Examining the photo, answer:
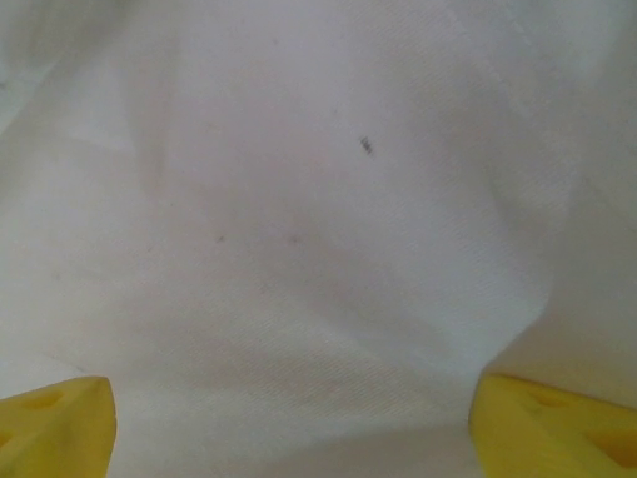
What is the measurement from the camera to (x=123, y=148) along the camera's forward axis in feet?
0.343

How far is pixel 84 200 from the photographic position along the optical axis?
109 mm

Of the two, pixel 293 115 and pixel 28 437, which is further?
pixel 293 115

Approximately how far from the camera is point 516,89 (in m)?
0.087

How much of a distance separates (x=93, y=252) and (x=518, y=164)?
0.092 m

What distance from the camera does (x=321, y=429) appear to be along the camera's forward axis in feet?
0.346

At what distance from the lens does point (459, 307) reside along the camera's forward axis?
0.096 meters

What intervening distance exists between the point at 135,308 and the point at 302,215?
0.045m

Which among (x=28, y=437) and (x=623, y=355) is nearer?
(x=28, y=437)

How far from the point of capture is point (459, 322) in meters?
0.096

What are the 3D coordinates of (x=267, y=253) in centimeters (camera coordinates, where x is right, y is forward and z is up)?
(-1.1, 10.2, -0.3)

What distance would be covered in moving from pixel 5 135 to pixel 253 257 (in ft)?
0.220

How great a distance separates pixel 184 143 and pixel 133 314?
0.041 meters

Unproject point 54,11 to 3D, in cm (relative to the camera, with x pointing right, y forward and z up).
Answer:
(-5.8, 10.1, 5.0)

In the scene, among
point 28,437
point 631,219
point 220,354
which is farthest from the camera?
point 220,354

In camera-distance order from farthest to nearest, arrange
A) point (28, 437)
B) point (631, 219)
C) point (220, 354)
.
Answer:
point (220, 354), point (631, 219), point (28, 437)

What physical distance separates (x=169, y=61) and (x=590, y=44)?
0.079 m

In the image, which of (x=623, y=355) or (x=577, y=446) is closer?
(x=577, y=446)

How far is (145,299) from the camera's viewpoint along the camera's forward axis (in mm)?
109

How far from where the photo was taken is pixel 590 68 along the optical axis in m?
0.084

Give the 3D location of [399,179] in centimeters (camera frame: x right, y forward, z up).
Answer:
(1.5, 9.4, 1.1)

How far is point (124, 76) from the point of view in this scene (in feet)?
0.334

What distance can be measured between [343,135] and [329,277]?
2.8 cm
